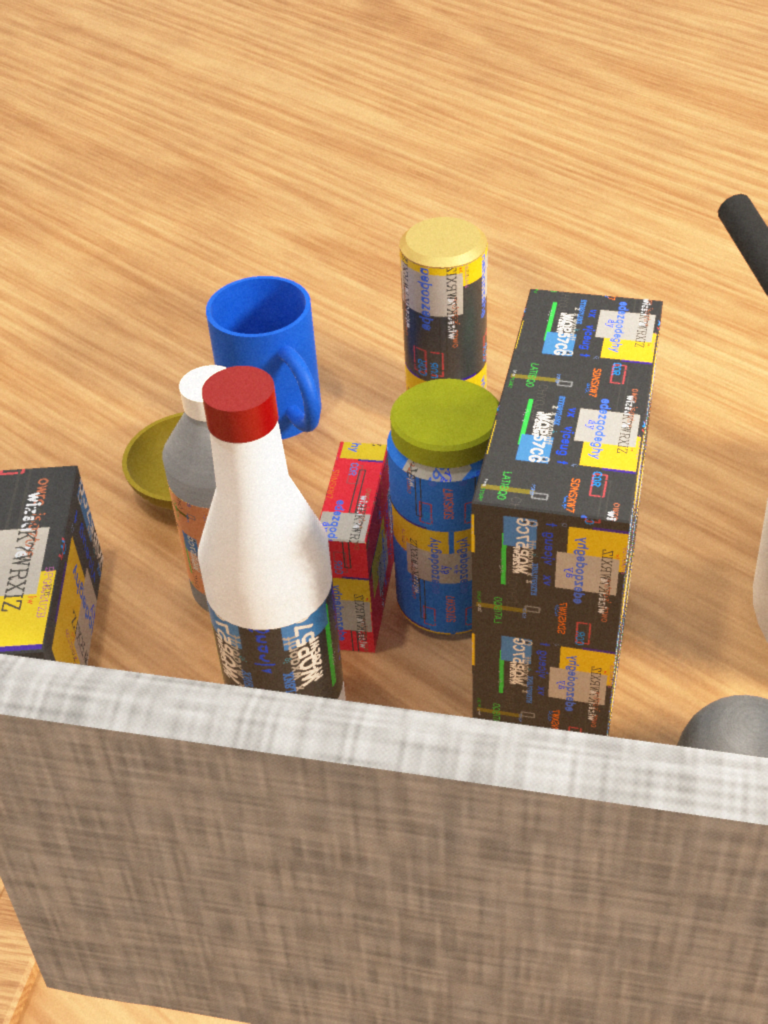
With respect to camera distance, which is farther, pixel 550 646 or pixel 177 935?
pixel 550 646

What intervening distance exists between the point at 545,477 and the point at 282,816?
0.715ft

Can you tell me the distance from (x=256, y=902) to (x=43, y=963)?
0.345 ft

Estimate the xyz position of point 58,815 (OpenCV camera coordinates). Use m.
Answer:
(-0.097, 0.090, 0.394)

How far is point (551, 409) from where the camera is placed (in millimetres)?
571

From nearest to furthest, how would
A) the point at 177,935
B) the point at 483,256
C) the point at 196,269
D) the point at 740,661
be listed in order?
the point at 177,935, the point at 740,661, the point at 483,256, the point at 196,269

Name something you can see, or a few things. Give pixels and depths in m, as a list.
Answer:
- box [359,541]: 0.678 m
- mug [270,349]: 0.823 m

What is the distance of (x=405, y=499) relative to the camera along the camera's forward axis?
67.9 cm

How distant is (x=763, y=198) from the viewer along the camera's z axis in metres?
1.059

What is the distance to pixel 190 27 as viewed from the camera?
134.6 cm

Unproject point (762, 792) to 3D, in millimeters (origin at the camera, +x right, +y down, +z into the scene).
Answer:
(95, 71, 333)

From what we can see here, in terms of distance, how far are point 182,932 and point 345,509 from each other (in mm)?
304

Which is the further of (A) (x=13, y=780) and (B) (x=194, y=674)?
(B) (x=194, y=674)

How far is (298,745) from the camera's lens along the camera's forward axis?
352mm

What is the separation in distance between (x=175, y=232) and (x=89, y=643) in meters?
0.435

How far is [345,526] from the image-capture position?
2.250ft

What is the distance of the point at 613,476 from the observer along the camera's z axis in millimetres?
539

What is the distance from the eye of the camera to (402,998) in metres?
0.426
